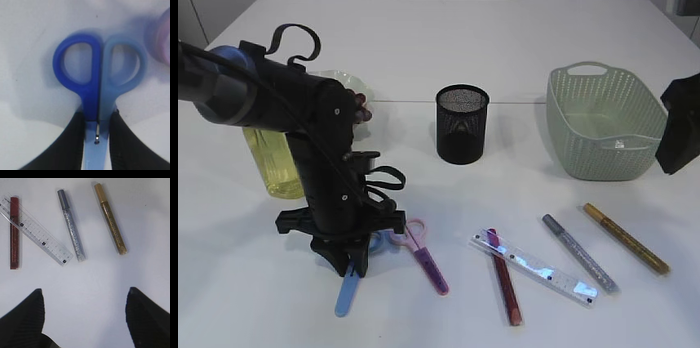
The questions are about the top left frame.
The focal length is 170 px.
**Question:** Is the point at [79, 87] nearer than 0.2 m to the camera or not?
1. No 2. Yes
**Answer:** 2

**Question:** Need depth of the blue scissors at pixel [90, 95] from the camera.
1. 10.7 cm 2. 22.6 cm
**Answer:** 1

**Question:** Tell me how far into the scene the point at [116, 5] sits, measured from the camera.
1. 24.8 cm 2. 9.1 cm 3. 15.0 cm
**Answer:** 2

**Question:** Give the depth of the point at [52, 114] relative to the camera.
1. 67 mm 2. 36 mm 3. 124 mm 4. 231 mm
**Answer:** 3

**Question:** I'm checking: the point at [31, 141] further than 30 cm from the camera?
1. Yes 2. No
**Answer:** 2

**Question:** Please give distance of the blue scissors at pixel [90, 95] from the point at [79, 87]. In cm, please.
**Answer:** 0.9 cm

